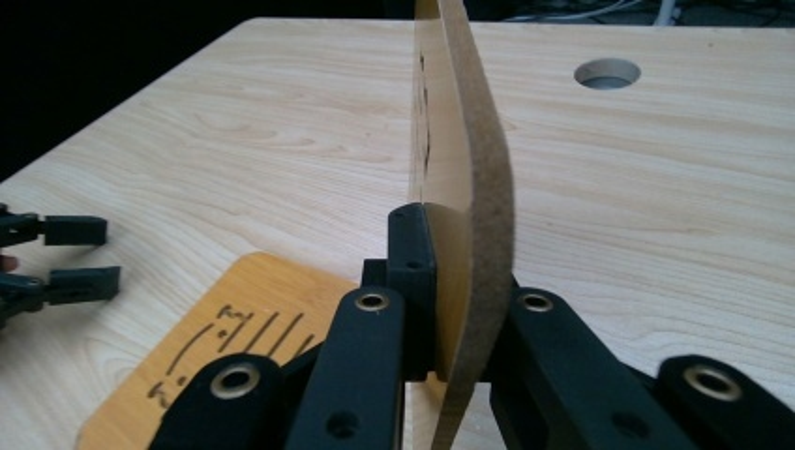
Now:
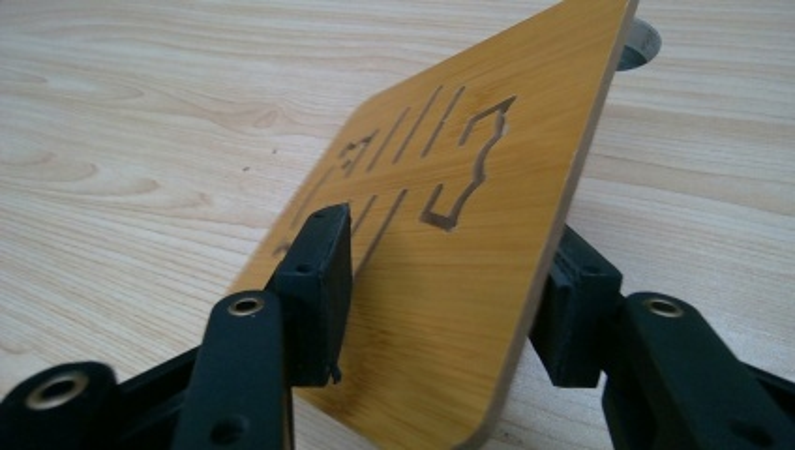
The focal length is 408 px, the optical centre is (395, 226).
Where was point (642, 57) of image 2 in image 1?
[627, 82]
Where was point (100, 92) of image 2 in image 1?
[277, 95]
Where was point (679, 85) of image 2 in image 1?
[646, 97]
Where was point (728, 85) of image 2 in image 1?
[677, 98]
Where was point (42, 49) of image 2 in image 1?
[240, 71]
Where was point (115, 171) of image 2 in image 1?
[287, 134]
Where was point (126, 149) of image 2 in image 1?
[294, 123]
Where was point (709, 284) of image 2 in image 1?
[635, 193]
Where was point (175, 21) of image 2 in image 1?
[324, 57]
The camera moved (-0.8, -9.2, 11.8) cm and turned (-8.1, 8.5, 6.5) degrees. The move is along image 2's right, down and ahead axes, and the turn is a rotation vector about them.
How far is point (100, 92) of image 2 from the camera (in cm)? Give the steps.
Same point in image 1: (277, 95)
Lens distortion: small
With the camera's turn undone = (277, 95) rotated by (8.1, -8.5, -6.5) degrees = (179, 37)
Shift in x = 179 - 100 = 79 px
Pixels from centre = 179 - 395 = -216 px
Depth = (focal length * move right - pixels from centre * move ahead) / shift = (408 * (-0.8) - (-216) * 11.8) / 79 = (-326.4 - (-2548.8)) / 79 = 2222.4 / 79 = 28.1 cm
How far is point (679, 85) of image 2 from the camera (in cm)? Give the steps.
Same point in image 1: (646, 97)
Lens distortion: small
With the camera's turn undone = (646, 97) rotated by (8.1, -8.5, -6.5) degrees = (562, 18)
Shift in x = 562 - 679 = -117 px
Pixels from centre = 562 - 395 = 167 px
Depth = (focal length * move right - pixels from centre * move ahead) / shift = (408 * (-0.8) - 167 * 11.8) / (-117) = (-326.4 - 1970.6) / (-117) = -2297 / (-117) = 19.6 cm
